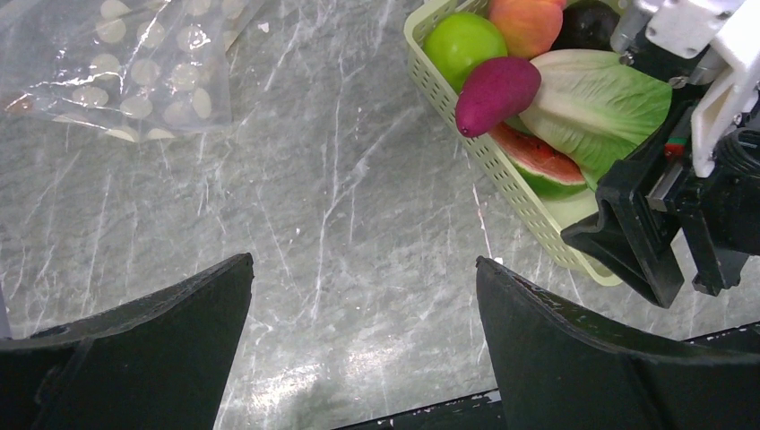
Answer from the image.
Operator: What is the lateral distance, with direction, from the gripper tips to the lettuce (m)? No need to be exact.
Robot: right by 0.19
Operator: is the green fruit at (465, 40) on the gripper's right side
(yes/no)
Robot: yes
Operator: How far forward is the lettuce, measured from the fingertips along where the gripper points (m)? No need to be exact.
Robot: 0.20
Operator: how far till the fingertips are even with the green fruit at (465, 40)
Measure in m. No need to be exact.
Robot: 0.26
